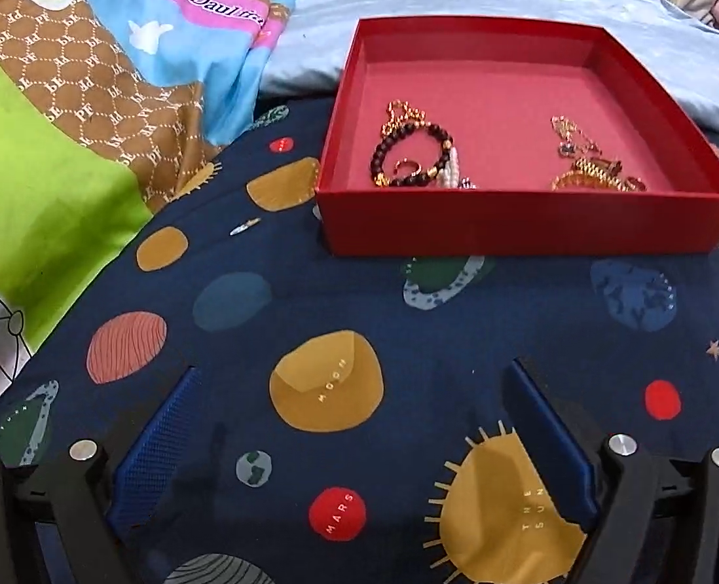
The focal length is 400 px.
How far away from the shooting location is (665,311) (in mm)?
160

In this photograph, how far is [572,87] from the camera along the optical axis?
0.293 metres

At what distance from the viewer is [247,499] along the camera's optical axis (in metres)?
0.130

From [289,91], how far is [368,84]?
4.04 inches

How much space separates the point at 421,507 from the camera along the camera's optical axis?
0.411 feet

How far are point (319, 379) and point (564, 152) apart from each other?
0.722 feet

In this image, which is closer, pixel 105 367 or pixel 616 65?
pixel 105 367

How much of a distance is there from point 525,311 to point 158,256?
0.213m

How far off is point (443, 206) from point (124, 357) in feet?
0.568

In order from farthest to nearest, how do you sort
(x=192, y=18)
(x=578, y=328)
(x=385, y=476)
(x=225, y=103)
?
(x=192, y=18)
(x=225, y=103)
(x=578, y=328)
(x=385, y=476)

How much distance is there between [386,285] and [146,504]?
146 mm

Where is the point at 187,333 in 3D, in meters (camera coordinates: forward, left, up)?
(0.186, 0.084, -0.022)

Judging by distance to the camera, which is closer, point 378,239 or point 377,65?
point 378,239

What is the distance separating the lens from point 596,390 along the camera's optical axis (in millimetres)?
144

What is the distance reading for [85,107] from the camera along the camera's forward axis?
0.801ft

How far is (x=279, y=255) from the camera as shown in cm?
22.1

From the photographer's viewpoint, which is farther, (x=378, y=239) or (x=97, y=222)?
(x=97, y=222)

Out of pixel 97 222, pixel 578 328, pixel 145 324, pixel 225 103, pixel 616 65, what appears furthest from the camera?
pixel 225 103

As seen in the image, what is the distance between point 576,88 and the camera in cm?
29.2

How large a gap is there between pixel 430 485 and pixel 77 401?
16.6 centimetres

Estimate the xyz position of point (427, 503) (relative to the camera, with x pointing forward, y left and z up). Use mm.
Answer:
(126, -24, -74)

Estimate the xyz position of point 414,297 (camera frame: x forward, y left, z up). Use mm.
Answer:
(187, -25, -3)

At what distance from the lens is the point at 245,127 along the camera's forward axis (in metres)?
0.371
